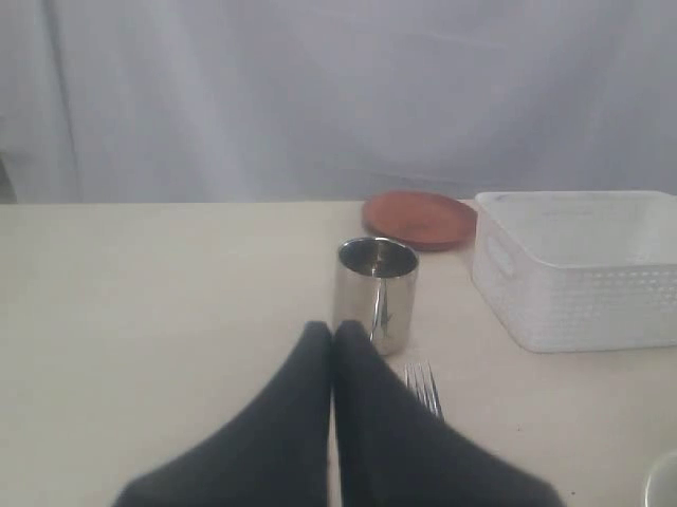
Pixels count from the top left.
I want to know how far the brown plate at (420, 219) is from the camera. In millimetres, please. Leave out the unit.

695

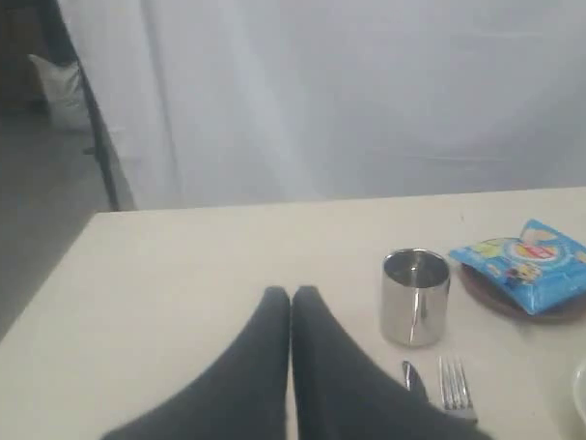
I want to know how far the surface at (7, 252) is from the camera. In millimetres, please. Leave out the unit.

2328

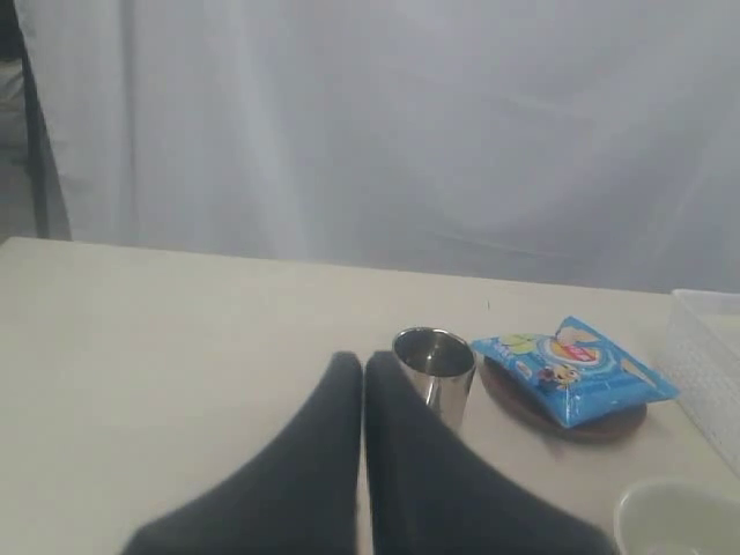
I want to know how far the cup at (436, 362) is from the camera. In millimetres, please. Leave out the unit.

483

